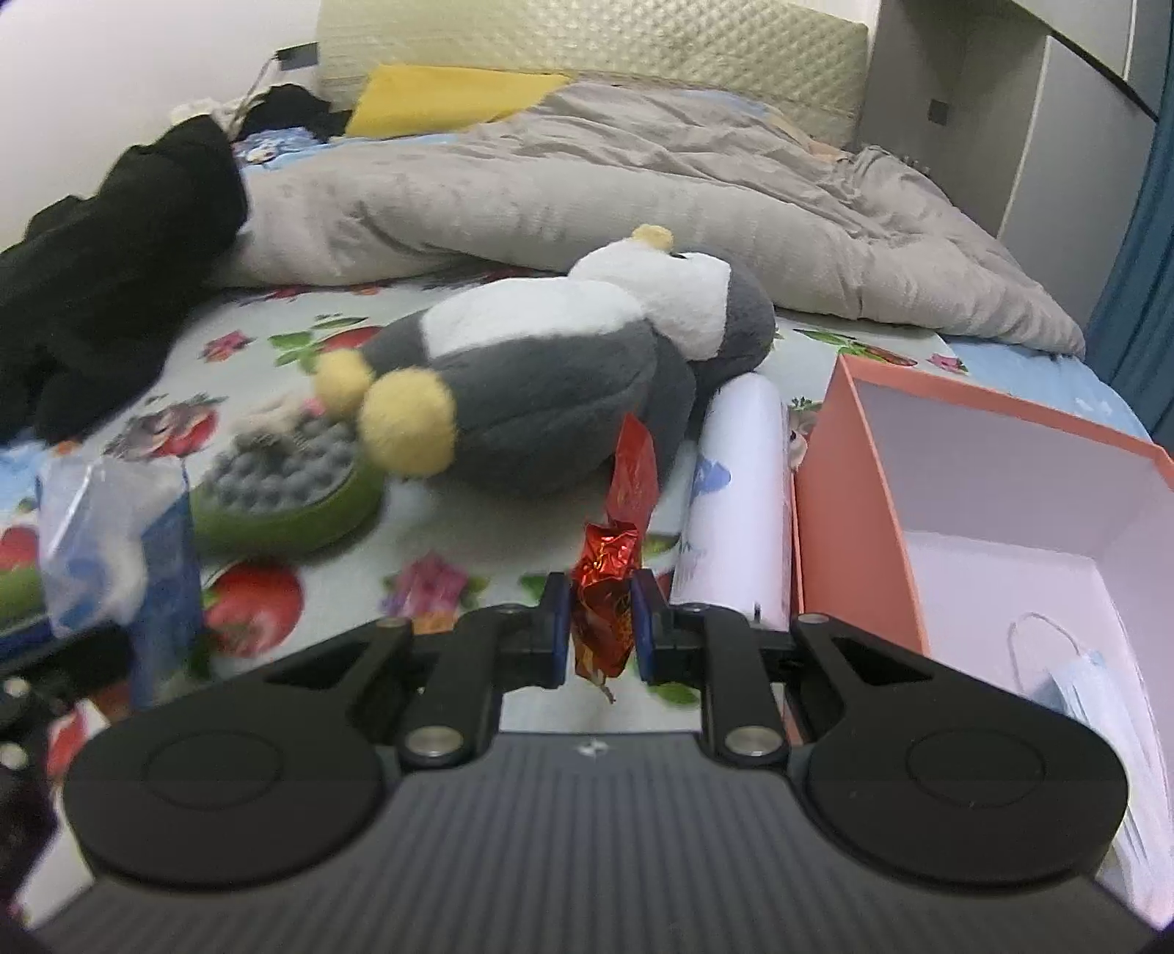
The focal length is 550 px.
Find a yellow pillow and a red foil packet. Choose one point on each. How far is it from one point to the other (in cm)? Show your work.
Yellow pillow: pixel (405, 100), depth ~ 125.8 cm
Red foil packet: pixel (601, 610), depth ~ 14.2 cm
Gap in the image plane ~ 119.6 cm
Depth gap = 125.8 - 14.2 = 111.6 cm
Straight-line distance = sqrt(gap in the image plane**2 + depth gap**2) = sqrt(119.6**2 + 111.6**2) = 163.6 cm
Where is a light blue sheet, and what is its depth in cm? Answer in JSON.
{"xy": [1057, 382], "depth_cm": 53.4}
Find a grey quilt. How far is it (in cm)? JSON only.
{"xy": [596, 133], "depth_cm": 78.9}
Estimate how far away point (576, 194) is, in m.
0.505
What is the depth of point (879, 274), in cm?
51.8
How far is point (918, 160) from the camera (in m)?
1.546
